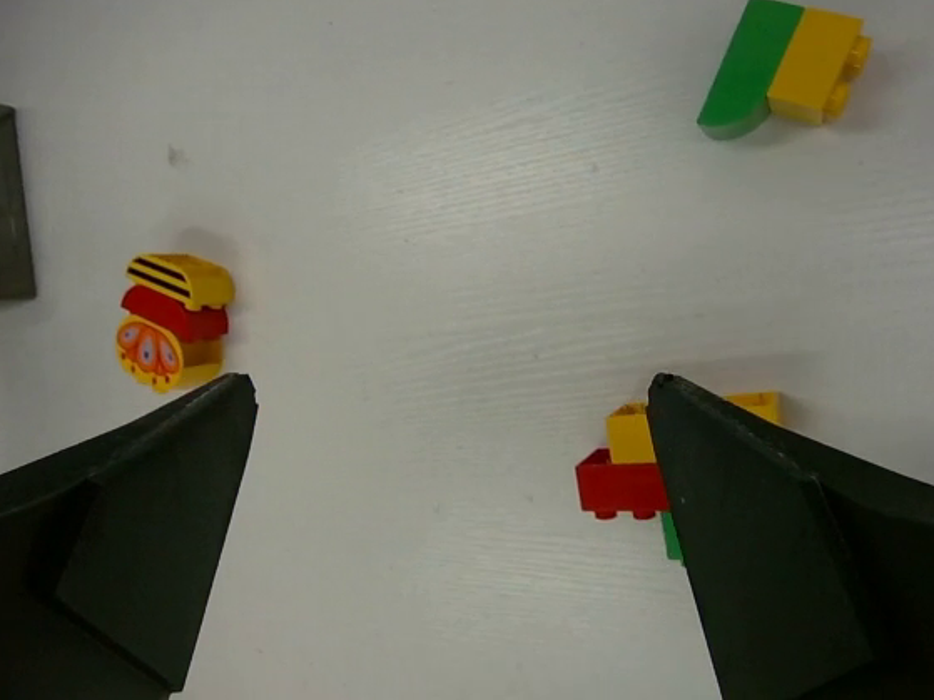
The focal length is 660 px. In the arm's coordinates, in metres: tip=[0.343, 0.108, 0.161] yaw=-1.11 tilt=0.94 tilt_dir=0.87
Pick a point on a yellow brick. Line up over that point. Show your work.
Yellow brick: at (629, 431)
Where the gripper would land: (626, 334)
Error right in the picture ≈ 0.009 m
Error up in the picture ≈ -0.036 m
Picture right, in the arm's axes = (cos(yaw), sin(yaw)) = (cos(-1.11), sin(-1.11)) = (0.445, -0.896)
Picture up, in the arm's axes = (-sin(yaw), cos(yaw)) = (0.896, 0.445)
Move = error right · picture right + error up · picture up = 0.009 · (0.445, -0.896) + (-0.036) · (0.896, 0.445) = (-0.028, -0.024) m
Goal = tip + move = (0.343, 0.108) + (-0.028, -0.024) = (0.315, 0.084) m
Distance to move = √((-0.028)² + (-0.024)²) = 0.037 m
Lined up before the move (within 0.02 m)? 0.037 ≥ 0.02, so no
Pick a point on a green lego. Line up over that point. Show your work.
Green lego: at (737, 102)
Where the gripper would land: (626, 334)
Error right in the picture ≈ 0.049 m
Error up in the picture ≈ 0.087 m
Picture right, in the arm's axes = (cos(yaw), sin(yaw)) = (cos(-1.11), sin(-1.11)) = (0.445, -0.896)
Picture up, in the arm's axes = (-sin(yaw), cos(yaw)) = (0.896, 0.445)
Move = error right · picture right + error up · picture up = 0.049 · (0.445, -0.896) + 0.087 · (0.896, 0.445) = (0.100, -0.005) m
Goal = tip + move = (0.343, 0.108) + (0.100, -0.005) = (0.443, 0.103) m
Distance to move = √(0.100² + (-0.005)²) = 0.100 m
Lined up before the move (within 0.02 m)? 0.100 ≥ 0.02, so no
